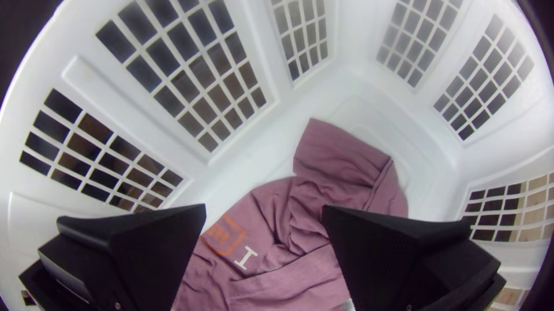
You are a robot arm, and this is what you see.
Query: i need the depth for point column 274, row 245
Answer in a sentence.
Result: Point column 274, row 245 has a depth from the camera of 29.9cm.
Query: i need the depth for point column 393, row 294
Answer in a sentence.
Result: Point column 393, row 294 has a depth from the camera of 4.5cm.
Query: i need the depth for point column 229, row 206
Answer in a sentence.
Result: Point column 229, row 206 has a depth from the camera of 31.4cm.
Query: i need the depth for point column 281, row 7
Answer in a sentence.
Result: Point column 281, row 7 has a depth from the camera of 17.3cm.
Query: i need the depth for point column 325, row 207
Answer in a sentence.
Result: Point column 325, row 207 has a depth from the camera of 10.2cm.
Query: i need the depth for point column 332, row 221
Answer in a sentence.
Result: Point column 332, row 221 has a depth from the camera of 9.3cm.
